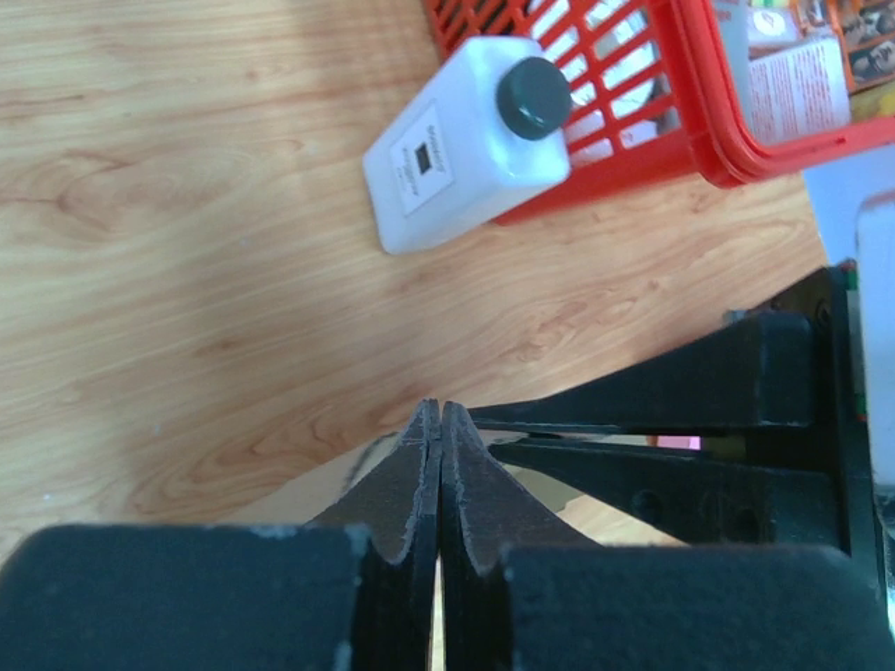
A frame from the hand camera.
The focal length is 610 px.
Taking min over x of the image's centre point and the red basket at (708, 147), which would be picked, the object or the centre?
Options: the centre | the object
the centre
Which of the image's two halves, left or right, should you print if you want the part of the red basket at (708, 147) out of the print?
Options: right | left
left
